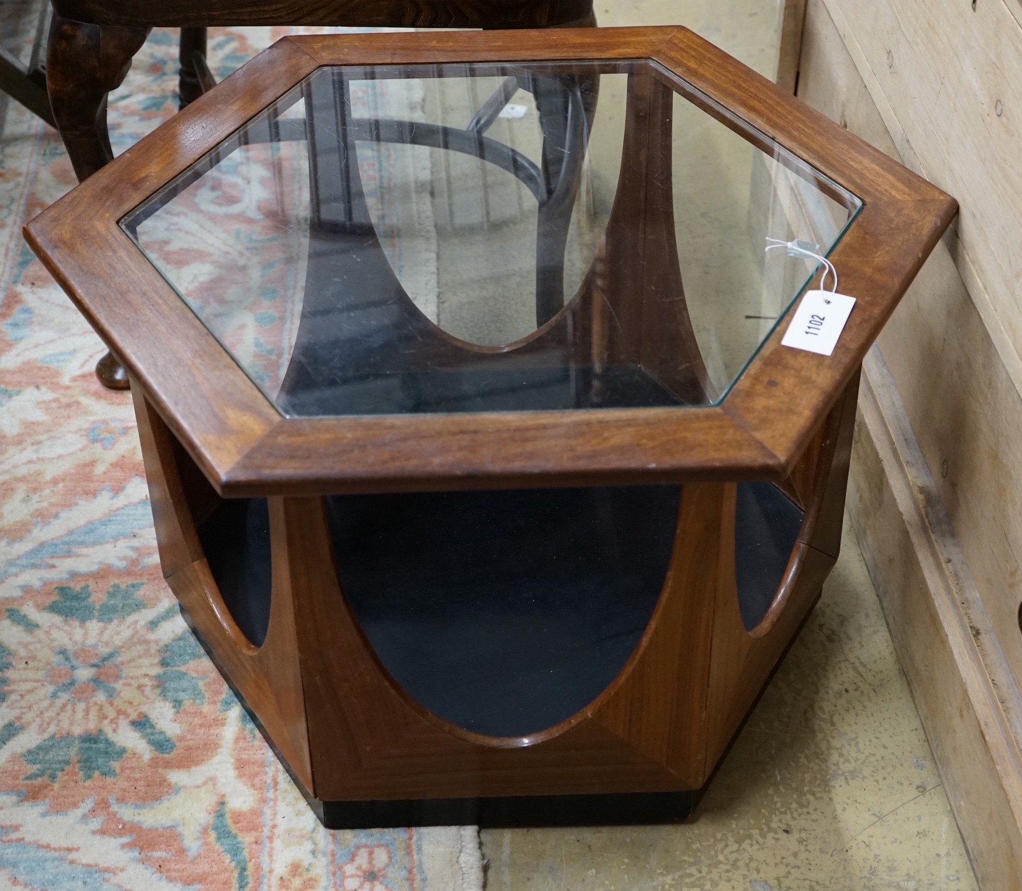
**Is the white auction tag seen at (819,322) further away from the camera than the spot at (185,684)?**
nope

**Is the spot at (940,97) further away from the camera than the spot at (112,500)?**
nope

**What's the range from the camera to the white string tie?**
roughly 1.30 m

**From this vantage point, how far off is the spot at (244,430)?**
roughly 1.17 m

